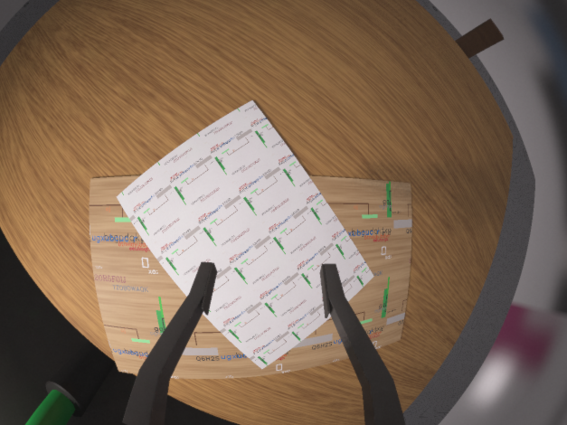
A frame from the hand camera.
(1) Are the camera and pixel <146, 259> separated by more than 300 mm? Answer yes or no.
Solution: no
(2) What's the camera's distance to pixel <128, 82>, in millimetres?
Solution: ~218 mm
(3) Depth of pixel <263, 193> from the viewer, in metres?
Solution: ~0.261 m
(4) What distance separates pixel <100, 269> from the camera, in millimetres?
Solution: ~208 mm
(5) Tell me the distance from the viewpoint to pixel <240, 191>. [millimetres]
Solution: ~255 mm
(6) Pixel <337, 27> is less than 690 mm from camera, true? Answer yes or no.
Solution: yes
